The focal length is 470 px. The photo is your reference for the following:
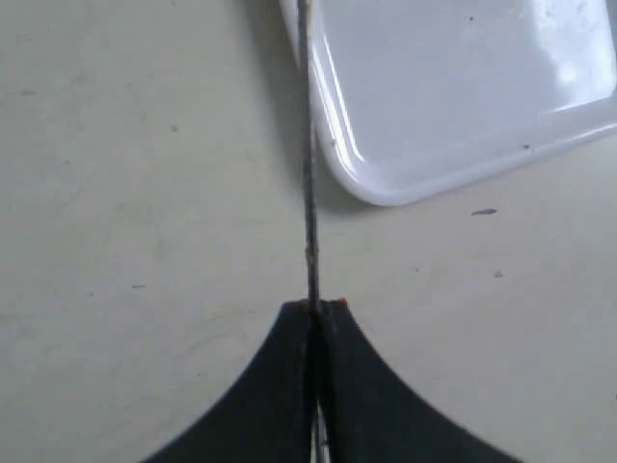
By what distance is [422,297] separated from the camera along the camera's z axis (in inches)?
8.82

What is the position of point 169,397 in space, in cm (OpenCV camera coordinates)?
(-5.5, 7.5, 19.3)

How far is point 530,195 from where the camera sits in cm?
24.1

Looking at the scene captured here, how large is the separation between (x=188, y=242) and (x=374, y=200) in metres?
0.08

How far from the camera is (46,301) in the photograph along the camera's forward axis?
0.589 ft

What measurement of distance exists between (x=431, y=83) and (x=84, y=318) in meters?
0.18

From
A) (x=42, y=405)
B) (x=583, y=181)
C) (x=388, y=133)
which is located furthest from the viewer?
(x=583, y=181)

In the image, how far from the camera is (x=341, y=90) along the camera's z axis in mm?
208

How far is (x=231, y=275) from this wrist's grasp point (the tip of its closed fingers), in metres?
0.09

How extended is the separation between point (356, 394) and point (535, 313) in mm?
201

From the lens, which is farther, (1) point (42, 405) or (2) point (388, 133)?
(2) point (388, 133)

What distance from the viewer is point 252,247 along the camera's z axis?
0.20 m

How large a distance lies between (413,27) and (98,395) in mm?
204

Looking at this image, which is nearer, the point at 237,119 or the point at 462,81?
the point at 237,119

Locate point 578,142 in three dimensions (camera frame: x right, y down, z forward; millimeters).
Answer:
(139, -35, 245)

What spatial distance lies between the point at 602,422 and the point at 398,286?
0.14 meters

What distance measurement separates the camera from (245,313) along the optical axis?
20.0cm

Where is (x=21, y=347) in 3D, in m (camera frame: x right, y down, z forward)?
(-0.106, 0.051, 0.178)

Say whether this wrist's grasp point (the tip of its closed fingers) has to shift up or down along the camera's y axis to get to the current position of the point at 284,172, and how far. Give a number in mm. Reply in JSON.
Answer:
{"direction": "up", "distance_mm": 48}

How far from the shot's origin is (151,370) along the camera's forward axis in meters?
0.19

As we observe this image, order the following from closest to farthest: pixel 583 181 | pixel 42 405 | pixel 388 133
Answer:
pixel 42 405, pixel 388 133, pixel 583 181

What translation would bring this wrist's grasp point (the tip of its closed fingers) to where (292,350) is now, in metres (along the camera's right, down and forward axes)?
(-0.004, -0.005, -0.029)

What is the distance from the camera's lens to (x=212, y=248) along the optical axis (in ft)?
0.64

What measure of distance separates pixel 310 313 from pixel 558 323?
0.19 meters

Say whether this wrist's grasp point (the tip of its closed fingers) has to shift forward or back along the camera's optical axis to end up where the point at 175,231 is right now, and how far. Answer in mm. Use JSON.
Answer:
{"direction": "forward", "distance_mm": 72}

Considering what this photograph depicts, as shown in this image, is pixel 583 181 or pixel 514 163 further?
pixel 583 181

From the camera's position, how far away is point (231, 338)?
19.9 centimetres
